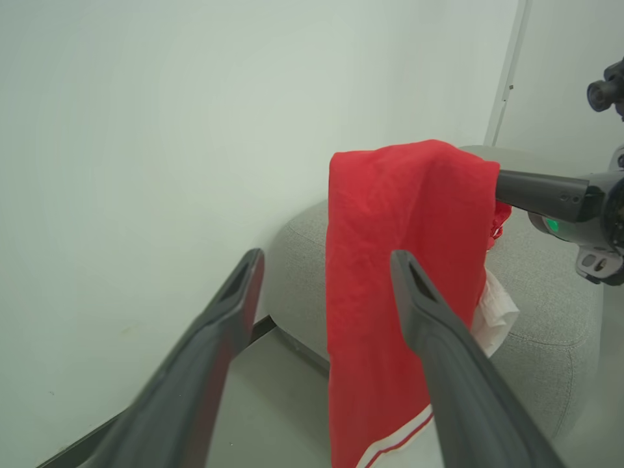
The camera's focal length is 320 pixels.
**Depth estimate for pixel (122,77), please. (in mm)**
Approximately 401 mm.

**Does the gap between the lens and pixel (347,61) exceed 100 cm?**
No.

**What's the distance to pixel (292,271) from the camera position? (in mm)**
Approximately 574 mm.

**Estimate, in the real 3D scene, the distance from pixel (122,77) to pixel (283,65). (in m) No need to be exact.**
Approximately 0.28 m.

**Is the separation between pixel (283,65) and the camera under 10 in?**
No.

